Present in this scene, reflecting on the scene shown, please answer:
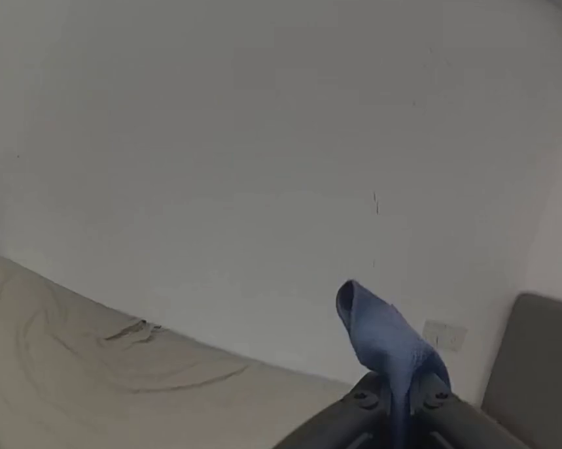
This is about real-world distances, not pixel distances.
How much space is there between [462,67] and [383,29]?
346 millimetres

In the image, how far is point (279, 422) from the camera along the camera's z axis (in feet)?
2.926

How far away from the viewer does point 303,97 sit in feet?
4.129

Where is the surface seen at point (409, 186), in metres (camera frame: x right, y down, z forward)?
(0.450, -0.136, 1.251)

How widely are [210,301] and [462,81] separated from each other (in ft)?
4.067

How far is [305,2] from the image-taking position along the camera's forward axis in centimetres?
125.6

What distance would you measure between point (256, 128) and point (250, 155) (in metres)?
0.094

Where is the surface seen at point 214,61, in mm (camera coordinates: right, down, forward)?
(-268, -573, 1267)

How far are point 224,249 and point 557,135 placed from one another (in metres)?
1.420

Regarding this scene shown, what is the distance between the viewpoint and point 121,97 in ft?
4.197

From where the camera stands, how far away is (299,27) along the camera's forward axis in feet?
4.124

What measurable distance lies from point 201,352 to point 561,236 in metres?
1.352

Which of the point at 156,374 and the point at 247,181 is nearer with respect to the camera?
the point at 156,374

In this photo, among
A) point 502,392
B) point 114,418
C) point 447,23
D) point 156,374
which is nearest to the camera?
point 114,418

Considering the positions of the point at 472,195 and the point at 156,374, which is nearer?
the point at 156,374

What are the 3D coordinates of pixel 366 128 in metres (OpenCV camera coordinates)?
(0.290, -0.339, 1.253)

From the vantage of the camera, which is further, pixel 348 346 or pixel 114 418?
pixel 348 346

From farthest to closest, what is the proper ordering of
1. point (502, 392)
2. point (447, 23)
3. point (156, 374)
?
point (447, 23) → point (502, 392) → point (156, 374)

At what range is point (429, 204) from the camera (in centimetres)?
124.9

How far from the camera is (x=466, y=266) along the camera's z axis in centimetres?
124.8

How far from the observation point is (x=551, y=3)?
122.3 centimetres

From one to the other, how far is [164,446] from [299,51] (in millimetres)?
1249

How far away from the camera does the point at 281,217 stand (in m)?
1.265
